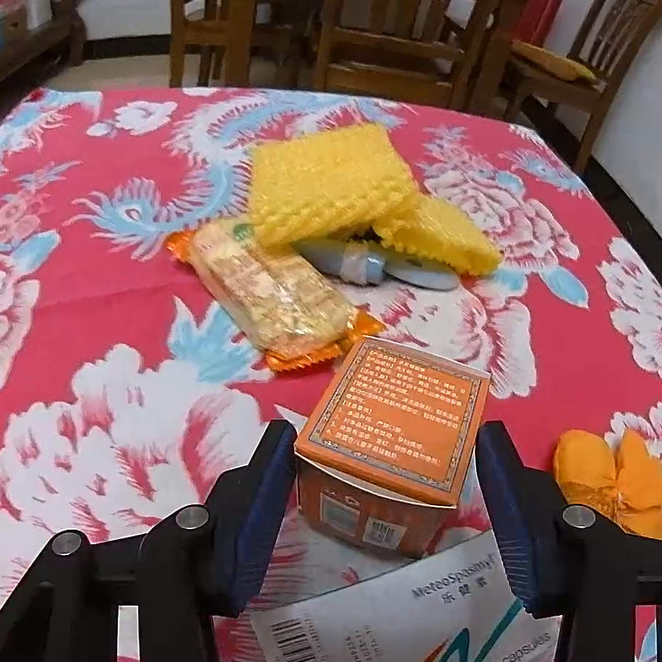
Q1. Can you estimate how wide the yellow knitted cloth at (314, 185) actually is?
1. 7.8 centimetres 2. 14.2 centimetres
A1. 1

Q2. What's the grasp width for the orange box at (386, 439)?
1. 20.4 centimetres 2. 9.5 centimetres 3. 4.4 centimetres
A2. 3

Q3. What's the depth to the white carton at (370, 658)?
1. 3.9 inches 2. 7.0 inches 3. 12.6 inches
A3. 1

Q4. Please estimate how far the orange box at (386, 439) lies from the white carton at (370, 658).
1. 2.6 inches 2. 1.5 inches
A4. 1

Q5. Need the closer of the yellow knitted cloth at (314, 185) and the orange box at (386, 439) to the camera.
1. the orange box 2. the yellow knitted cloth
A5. 1

